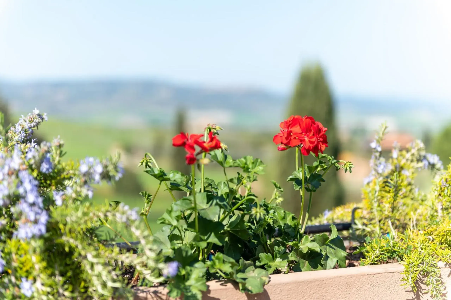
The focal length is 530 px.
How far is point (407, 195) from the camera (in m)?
1.10
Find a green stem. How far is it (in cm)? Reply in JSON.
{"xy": [301, 195], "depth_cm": 89.5}
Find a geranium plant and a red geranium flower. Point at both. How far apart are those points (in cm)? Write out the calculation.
Geranium plant: at (241, 215), depth ~ 87.5 cm
Red geranium flower: at (301, 135), depth ~ 83.9 cm
Gap in the image plane ~ 16.3 cm
Depth gap = 87.5 - 83.9 = 3.6 cm
Straight-line distance = sqrt(gap in the image plane**2 + depth gap**2) = sqrt(16.3**2 + 3.6**2) = 16.7 cm
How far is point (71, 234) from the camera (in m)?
0.70
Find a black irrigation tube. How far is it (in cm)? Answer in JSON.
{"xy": [307, 230], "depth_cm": 103.2}
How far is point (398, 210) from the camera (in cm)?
107.1
